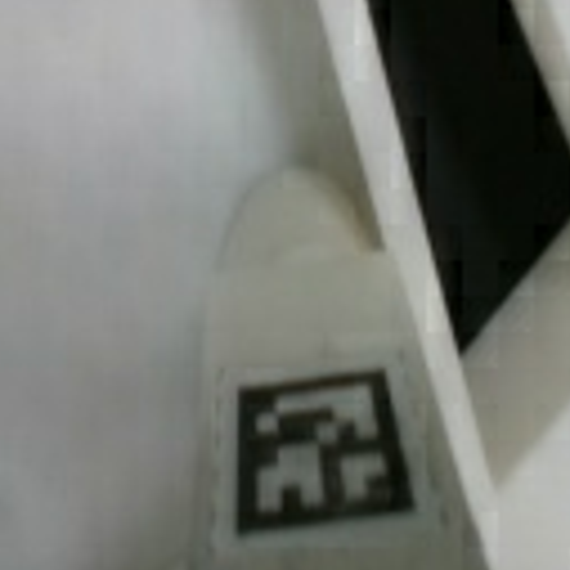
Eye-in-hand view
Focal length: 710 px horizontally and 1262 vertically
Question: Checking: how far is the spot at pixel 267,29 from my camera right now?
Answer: 13.4 centimeters.

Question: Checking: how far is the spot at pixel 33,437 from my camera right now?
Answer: 13.2 centimeters.

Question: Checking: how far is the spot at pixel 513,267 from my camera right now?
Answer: 14.4 centimeters.

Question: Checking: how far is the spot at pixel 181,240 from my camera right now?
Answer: 12.6 centimeters.

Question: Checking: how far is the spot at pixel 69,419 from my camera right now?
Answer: 13.1 centimeters.

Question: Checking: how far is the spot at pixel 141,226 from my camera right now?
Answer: 12.3 centimeters.

